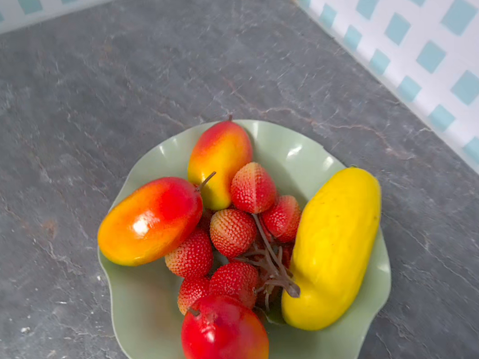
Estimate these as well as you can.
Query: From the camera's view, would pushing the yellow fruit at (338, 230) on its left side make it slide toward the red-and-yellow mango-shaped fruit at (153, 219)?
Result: no
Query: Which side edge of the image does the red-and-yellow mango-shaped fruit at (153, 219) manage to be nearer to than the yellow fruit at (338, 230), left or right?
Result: left
